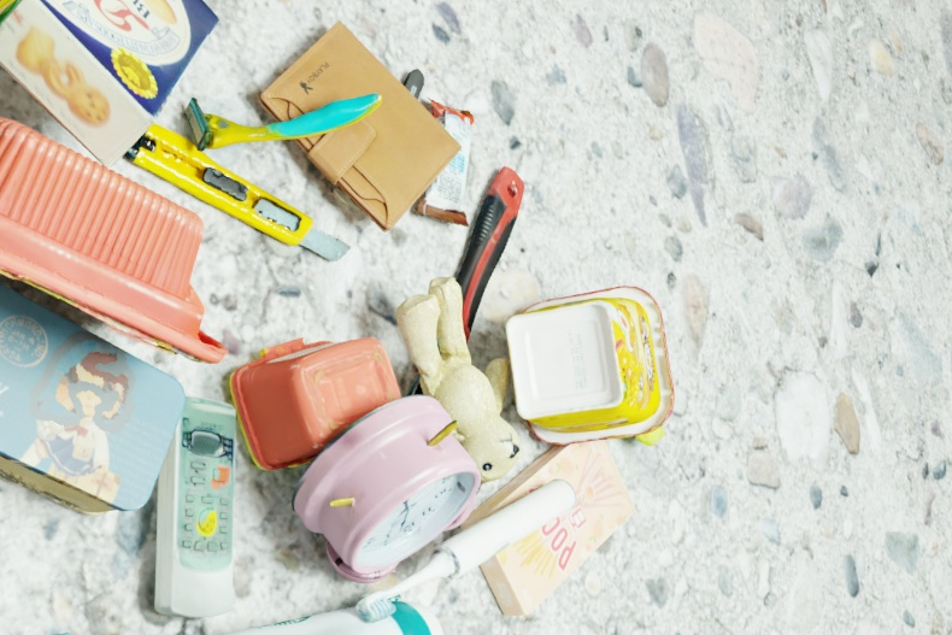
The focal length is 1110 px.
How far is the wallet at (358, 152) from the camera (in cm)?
79.5
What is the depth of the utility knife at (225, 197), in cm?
74.7
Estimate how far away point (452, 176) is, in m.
0.842
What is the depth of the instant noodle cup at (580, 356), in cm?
82.2
